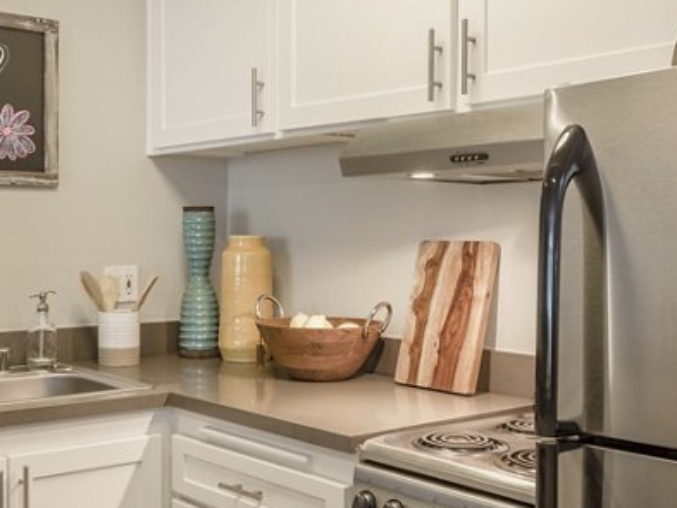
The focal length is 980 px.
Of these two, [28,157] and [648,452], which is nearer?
[648,452]

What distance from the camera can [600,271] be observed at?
4.02ft

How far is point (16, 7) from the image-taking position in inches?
105

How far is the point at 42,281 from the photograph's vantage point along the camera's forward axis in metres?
2.74

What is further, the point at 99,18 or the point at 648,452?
the point at 99,18

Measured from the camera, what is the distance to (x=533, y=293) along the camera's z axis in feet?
7.39

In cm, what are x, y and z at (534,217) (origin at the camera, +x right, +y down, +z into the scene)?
(44, -8, 225)

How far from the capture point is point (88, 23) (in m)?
2.82

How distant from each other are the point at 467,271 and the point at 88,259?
115 cm

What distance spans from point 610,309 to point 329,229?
1.63 meters

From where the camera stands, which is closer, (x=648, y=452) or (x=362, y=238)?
(x=648, y=452)

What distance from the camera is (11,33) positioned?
266 cm

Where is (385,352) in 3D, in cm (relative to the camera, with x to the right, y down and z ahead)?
(12, 26, 259)

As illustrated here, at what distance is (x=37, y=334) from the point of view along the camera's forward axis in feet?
8.69

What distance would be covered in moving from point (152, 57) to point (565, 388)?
6.63 ft

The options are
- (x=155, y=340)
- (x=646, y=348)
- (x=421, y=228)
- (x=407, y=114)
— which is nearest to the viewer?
(x=646, y=348)

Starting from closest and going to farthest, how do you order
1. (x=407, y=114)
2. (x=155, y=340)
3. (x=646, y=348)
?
(x=646, y=348), (x=407, y=114), (x=155, y=340)

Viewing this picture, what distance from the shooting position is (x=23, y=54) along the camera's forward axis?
2.68 metres

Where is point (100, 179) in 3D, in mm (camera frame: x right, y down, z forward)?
(-704, -220, 2859)

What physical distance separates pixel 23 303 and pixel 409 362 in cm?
111

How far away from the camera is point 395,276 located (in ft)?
8.52

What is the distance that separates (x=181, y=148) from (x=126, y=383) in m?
0.76

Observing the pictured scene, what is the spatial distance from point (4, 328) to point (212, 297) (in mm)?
622
